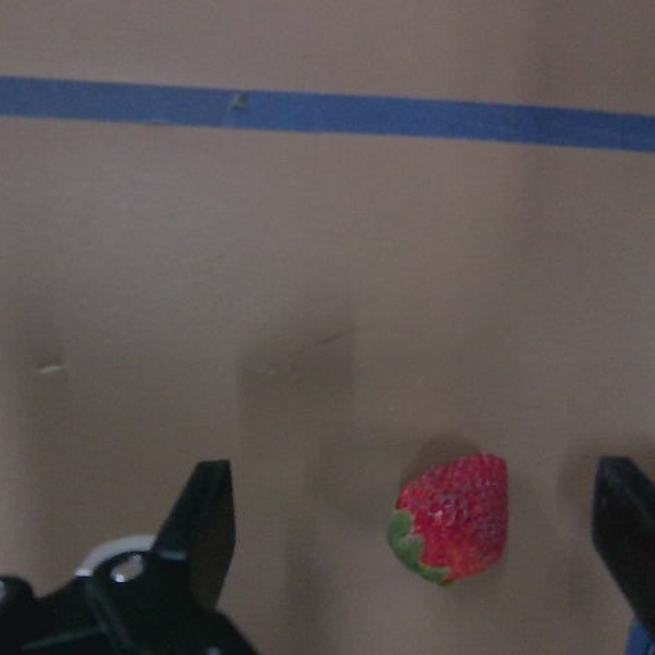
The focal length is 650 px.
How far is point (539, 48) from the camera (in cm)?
16.7
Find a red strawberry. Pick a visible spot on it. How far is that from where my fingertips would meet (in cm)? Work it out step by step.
Where the fingertips would meet: at (412, 484), depth ≈ 15.9 cm
Red strawberry: at (447, 530), depth ≈ 16.9 cm
Forward = object depth - fingertip depth = 16.9 - 15.9 = 1.0 cm
Right of the fingertips ≈ 1.0 cm
Down from the fingertips ≈ 1.4 cm
Distance = √(forward² + right² + down²) = √(1.0² + 1.0² + 1.4²) = 2.0 cm
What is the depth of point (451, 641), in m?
0.209
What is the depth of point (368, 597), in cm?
20.3
